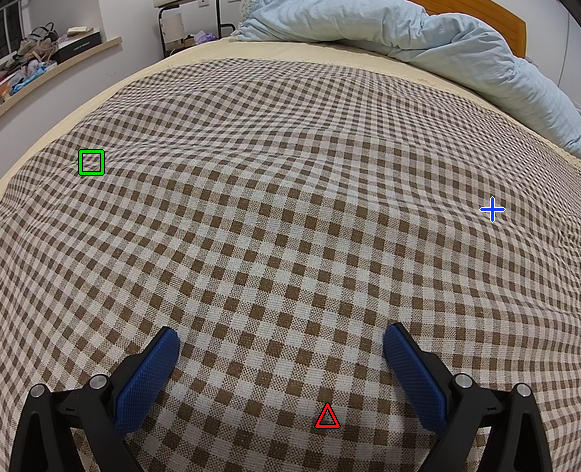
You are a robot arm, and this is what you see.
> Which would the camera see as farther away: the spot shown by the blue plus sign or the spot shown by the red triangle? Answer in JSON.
{"value": "spot shown by the blue plus sign"}
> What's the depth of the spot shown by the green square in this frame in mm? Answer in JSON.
{"value_mm": 181}
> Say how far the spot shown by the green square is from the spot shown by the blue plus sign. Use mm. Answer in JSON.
{"value_mm": 355}
